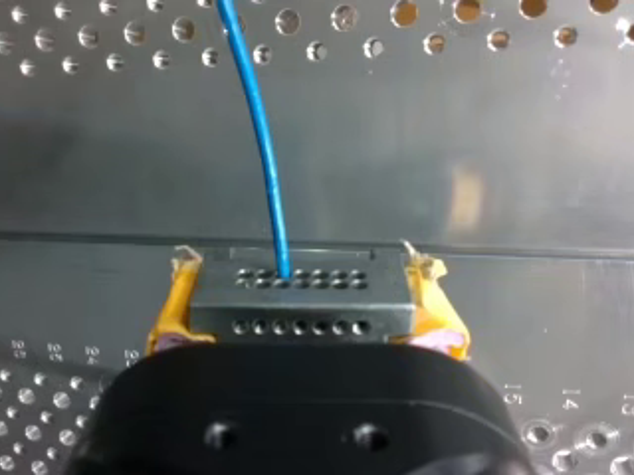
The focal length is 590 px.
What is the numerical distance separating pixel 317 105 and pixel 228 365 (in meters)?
0.168

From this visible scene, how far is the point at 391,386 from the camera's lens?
8.0cm

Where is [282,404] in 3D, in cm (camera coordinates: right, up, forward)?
(-0.4, -2.2, 7.7)

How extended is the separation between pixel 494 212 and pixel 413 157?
3.7 centimetres

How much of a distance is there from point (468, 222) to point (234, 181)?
9.7 centimetres

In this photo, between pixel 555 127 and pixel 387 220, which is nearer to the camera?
pixel 555 127

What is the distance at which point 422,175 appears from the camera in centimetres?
23.1

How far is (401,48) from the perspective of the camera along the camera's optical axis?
0.223 m

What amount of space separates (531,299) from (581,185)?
0.152 feet

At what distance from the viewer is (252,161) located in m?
0.248

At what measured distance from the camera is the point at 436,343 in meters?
0.113

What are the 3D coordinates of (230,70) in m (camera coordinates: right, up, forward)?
(-0.035, 0.067, 0.241)

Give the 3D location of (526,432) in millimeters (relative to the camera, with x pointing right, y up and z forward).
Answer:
(85, -79, 243)

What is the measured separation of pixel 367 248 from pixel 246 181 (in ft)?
0.191

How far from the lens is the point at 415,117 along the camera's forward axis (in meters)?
0.227

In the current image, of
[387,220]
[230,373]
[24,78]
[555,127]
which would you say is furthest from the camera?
[24,78]

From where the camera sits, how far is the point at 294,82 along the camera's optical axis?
0.236 m

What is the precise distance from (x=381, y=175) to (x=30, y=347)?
0.664 feet

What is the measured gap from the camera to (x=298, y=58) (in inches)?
9.18

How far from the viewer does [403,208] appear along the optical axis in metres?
0.236

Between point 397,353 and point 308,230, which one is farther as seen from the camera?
point 308,230

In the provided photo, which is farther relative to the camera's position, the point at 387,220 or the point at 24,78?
the point at 24,78

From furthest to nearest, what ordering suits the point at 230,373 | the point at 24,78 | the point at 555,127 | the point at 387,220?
the point at 24,78, the point at 387,220, the point at 555,127, the point at 230,373
